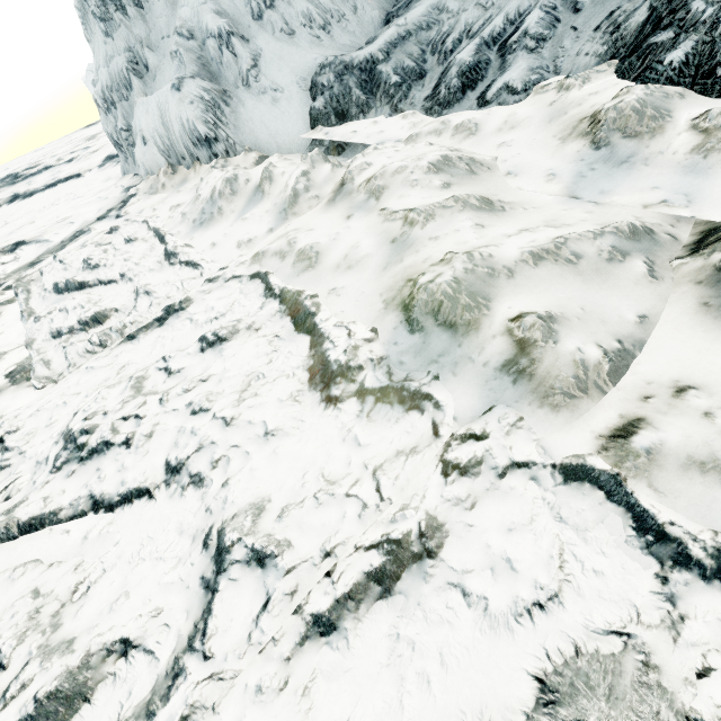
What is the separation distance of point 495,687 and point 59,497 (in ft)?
18.5

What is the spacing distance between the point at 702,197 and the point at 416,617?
6758 mm

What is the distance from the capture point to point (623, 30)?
7.35 m

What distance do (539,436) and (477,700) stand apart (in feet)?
7.63

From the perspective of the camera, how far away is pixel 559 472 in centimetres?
356

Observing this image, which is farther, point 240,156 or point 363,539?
point 240,156

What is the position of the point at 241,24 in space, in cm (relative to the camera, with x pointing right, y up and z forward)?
(-409, 1156, 1239)

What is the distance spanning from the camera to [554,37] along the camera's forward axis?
8492mm

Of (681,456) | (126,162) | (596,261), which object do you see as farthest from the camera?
(126,162)

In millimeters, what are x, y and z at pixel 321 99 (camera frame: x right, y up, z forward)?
(-1235, 8286, 11453)

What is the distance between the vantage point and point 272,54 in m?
12.3

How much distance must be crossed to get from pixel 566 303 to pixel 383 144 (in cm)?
735

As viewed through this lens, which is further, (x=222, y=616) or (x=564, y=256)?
(x=564, y=256)

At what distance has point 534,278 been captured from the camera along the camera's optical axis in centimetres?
480

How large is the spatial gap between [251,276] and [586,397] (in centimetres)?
631

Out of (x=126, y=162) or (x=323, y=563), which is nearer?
(x=323, y=563)

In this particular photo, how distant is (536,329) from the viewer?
13.6 ft

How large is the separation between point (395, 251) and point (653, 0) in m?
7.28

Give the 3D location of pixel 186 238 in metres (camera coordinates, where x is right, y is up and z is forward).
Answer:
(-4.73, 3.32, 9.80)

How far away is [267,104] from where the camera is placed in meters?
12.2

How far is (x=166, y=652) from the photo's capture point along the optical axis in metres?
3.48

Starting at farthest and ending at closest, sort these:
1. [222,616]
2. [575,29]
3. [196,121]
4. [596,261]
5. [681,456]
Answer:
[196,121], [575,29], [596,261], [222,616], [681,456]

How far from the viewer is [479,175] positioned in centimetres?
716
